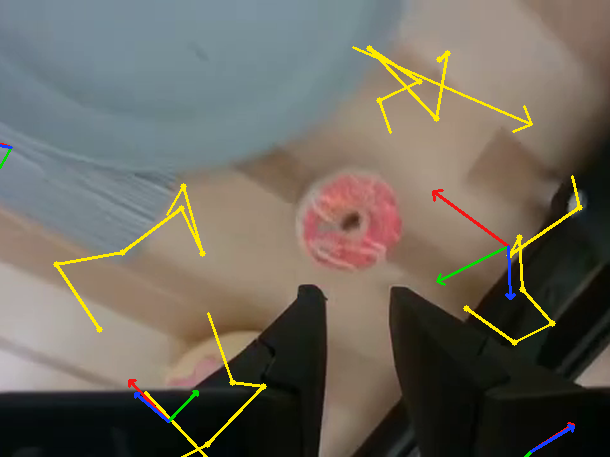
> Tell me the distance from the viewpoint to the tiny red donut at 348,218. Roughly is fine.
0.19 metres
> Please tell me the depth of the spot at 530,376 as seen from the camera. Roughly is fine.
0.06 metres
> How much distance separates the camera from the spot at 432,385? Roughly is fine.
0.07 metres
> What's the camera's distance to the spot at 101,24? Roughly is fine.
0.16 metres
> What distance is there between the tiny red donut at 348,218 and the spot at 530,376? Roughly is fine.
0.13 metres
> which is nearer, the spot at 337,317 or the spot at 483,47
The spot at 483,47
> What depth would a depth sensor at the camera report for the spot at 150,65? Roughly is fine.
0.16 metres
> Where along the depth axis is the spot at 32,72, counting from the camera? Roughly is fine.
0.16 metres
